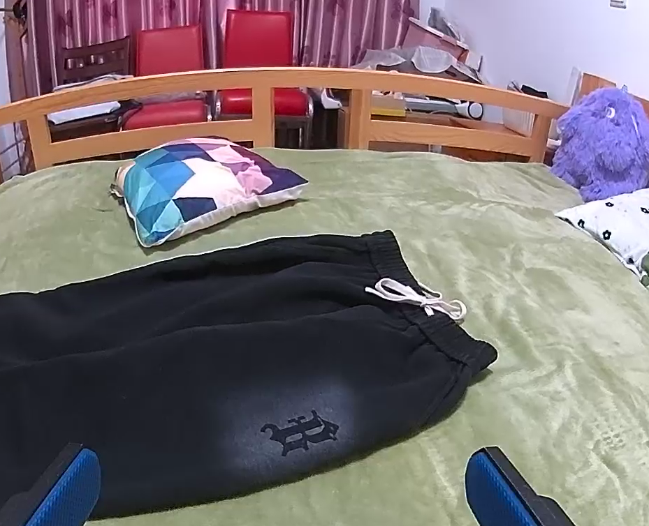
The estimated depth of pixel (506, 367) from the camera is 51.7 cm.
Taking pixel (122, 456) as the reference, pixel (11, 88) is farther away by 162.0 cm.
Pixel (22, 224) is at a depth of 81.8 cm.
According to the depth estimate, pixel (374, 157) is 118.7 cm from the camera.
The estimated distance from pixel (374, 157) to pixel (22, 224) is 92.5 cm.
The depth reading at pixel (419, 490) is 36.1 cm.
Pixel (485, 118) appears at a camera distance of 215.3 cm.
